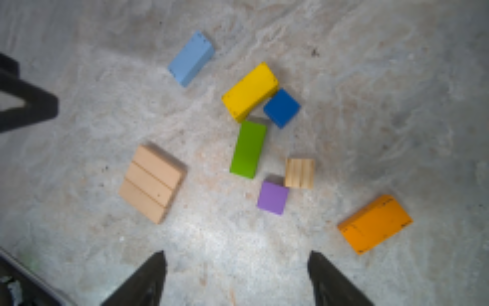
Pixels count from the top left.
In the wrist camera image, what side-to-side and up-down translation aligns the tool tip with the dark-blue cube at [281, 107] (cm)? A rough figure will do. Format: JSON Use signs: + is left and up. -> {"left_cm": -5, "up_cm": 6}
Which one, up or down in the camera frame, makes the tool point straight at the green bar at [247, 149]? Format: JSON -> {"estimate": "up"}
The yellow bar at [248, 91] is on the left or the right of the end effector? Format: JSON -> {"estimate": "right"}
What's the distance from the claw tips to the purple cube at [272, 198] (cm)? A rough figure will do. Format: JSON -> {"estimate_cm": 11}
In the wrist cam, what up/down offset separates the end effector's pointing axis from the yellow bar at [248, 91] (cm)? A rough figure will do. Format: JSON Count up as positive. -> {"up_cm": 7}
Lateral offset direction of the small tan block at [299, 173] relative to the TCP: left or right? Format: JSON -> {"estimate": "right"}
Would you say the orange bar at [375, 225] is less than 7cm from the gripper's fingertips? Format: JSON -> {"estimate": false}
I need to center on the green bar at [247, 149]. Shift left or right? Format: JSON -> {"estimate": "right"}
